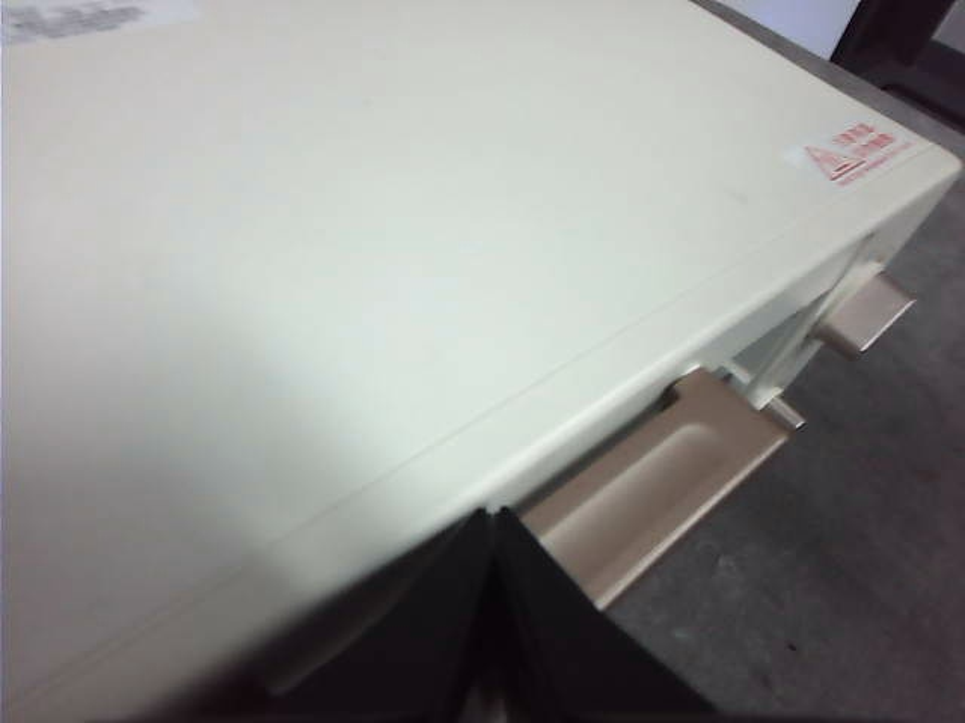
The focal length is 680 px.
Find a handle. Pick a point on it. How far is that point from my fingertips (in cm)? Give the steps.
Where the fingertips would meet: at (499, 526), depth ≈ 12.3 cm
Handle: at (662, 475), depth ≈ 14.7 cm
Ahead = object depth - fingertip depth = 14.7 - 12.3 = 2.4 cm
Right of the fingertips ≈ 3.5 cm
Down from the fingertips ≈ -0.5 cm
Total distance = √(ahead² + right² + down²) = √(2.4² + 3.5² + (-0.5)²) = 4.3 cm
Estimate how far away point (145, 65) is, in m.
0.195
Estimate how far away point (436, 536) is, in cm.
12.1
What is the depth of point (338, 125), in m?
0.189
